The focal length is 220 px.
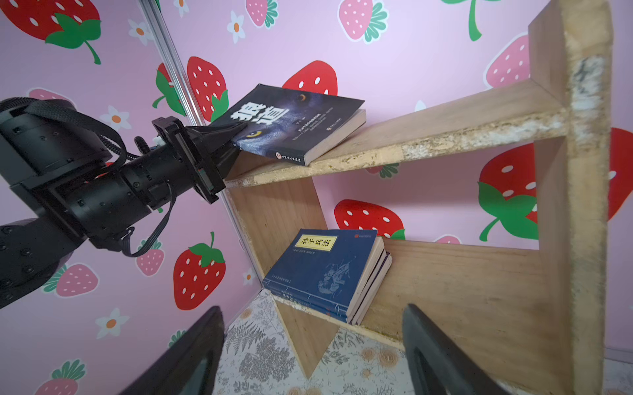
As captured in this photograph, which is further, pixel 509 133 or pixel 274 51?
pixel 274 51

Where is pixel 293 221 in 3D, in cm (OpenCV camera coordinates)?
(-4.2, 5.5, 46.6)

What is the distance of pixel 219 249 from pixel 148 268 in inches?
8.13

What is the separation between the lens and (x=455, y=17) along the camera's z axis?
33.6 centimetres

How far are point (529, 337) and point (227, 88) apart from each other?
0.75m

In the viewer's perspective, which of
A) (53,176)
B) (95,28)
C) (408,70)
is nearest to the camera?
(53,176)

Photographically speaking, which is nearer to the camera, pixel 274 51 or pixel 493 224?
pixel 493 224

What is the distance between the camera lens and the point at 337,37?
43.6 centimetres

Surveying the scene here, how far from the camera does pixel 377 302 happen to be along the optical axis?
319 mm

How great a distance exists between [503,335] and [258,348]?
0.56 metres

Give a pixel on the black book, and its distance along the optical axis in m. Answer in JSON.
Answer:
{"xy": [294, 119], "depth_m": 0.283}

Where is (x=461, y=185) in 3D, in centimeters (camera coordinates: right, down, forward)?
(27.7, -1.4, 41.5)

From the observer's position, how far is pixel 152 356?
596mm

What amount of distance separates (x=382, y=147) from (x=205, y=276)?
0.74 meters

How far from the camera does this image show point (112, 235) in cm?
22.7

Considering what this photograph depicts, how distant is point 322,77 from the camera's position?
0.48 metres

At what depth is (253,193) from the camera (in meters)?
0.40

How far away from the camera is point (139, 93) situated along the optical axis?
631mm
